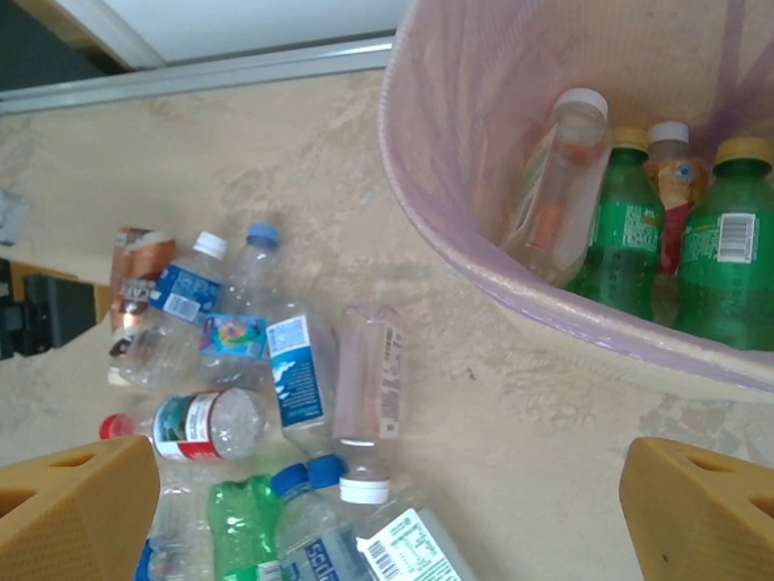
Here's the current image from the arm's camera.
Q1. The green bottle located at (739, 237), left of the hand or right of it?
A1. right

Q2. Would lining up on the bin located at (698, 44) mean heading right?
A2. yes

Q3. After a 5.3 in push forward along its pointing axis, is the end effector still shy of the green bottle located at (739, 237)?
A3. yes

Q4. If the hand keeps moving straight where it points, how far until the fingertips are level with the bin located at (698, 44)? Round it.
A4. roughly 0.30 m

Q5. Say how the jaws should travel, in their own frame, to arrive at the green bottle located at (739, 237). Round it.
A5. 0.21 m right, 0.05 m down, 0.22 m forward

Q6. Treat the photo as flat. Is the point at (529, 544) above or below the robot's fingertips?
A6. below

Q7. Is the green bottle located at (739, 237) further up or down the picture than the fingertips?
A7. up

